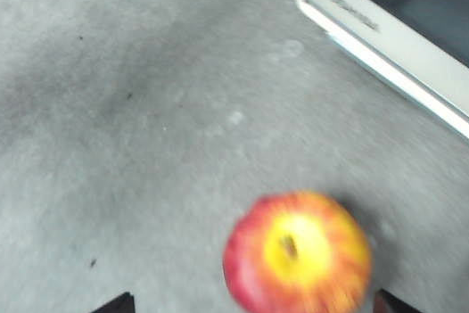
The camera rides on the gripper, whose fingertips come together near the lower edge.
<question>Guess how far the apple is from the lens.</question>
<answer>18.2cm</answer>
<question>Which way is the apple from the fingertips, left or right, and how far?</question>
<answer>right 1.9cm</answer>
